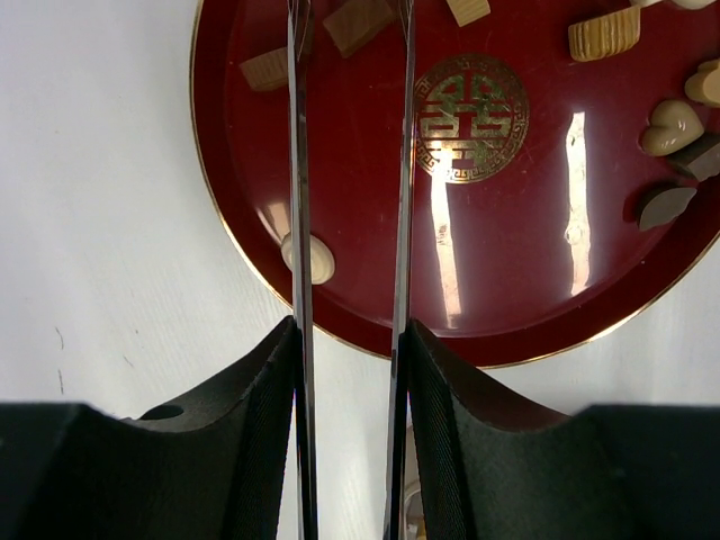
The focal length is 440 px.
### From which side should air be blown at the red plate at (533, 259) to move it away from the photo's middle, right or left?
left

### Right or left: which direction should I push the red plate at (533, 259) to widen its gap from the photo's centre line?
right

